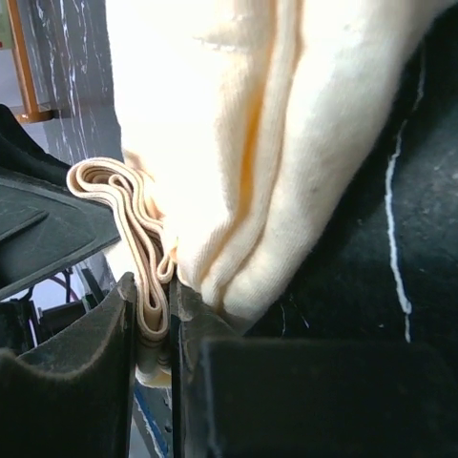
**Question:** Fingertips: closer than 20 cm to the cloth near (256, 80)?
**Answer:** Yes.

